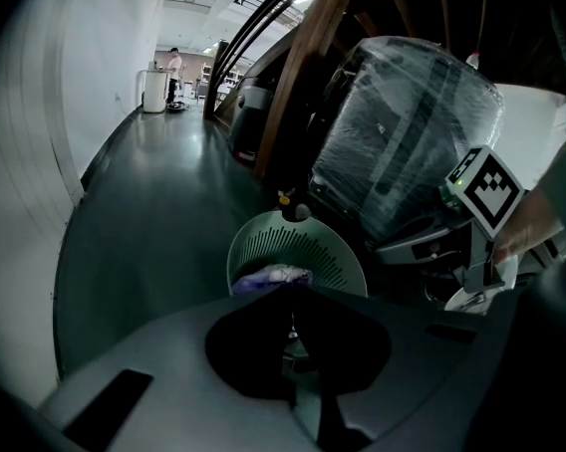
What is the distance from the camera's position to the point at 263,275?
43.0cm

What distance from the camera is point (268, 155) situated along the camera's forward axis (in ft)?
3.072

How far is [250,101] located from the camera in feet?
2.938

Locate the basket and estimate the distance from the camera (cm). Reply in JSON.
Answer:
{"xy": [322, 250], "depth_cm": 48.2}

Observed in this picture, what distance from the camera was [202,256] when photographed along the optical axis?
559mm

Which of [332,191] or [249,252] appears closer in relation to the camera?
[249,252]

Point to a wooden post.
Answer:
(302, 71)

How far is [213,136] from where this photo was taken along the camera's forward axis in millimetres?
1475

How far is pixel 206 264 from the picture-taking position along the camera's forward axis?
1.781ft

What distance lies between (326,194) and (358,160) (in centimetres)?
21.7

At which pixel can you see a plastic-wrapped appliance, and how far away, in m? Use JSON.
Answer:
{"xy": [412, 130], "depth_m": 0.355}

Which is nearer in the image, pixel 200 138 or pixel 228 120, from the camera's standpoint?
pixel 200 138

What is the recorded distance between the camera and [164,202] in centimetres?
66.4

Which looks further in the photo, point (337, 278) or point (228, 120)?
point (228, 120)

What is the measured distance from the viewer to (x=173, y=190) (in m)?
0.741

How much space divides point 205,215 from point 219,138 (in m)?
1.261

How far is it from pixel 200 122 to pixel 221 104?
1.349 feet

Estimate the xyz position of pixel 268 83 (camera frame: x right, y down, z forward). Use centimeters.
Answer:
(-11.6, -103.1, 81.7)

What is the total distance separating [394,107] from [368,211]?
416 mm

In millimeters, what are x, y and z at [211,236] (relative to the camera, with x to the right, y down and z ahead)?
(-314, 49, 634)
